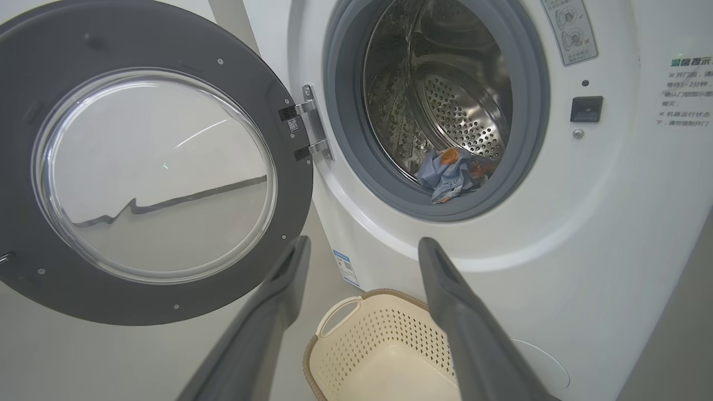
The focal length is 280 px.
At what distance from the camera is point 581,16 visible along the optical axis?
0.20 metres

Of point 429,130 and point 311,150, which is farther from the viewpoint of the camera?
point 429,130

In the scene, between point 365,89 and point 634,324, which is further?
point 365,89

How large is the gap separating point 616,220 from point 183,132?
54.4 centimetres

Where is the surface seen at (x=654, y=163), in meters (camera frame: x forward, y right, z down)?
(0.204, 0.240, -0.046)

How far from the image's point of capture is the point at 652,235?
0.748 feet

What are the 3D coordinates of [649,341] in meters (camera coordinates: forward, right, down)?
(0.276, 0.322, 0.132)

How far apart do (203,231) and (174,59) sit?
26.5cm

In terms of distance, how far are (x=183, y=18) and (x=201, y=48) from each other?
4.0 cm

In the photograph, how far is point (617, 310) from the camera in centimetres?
28.3

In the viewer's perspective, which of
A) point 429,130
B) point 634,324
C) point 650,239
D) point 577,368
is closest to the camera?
point 650,239

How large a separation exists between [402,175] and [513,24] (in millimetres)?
313

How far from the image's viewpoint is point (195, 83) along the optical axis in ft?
1.31

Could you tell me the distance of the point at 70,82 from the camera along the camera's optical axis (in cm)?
34.0

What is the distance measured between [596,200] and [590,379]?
275 millimetres

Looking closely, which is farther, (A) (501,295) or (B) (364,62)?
(B) (364,62)

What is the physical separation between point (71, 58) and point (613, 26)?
22.85 inches

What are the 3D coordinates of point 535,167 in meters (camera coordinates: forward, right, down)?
(0.292, 0.197, -0.058)

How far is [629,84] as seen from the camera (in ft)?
0.66

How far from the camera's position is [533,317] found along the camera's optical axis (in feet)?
1.21

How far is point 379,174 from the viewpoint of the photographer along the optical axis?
51.2 cm

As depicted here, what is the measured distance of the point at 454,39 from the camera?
60.6 centimetres

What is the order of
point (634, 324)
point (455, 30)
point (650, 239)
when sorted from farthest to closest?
point (455, 30) → point (634, 324) → point (650, 239)
